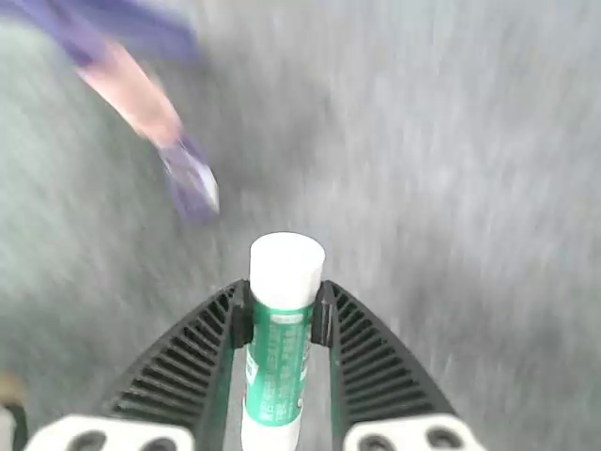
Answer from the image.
- the spot at (102,209) depth estimate: 27 cm
- the spot at (545,188) depth from viewpoint: 26 cm
- the spot at (337,63) distance from viewpoint: 30 cm
- viewer distance to the spot at (465,298): 24 cm
- measured depth of the spot at (86,213): 27 cm
- depth of the spot at (567,383): 22 cm
- camera depth of the spot at (101,305): 25 cm
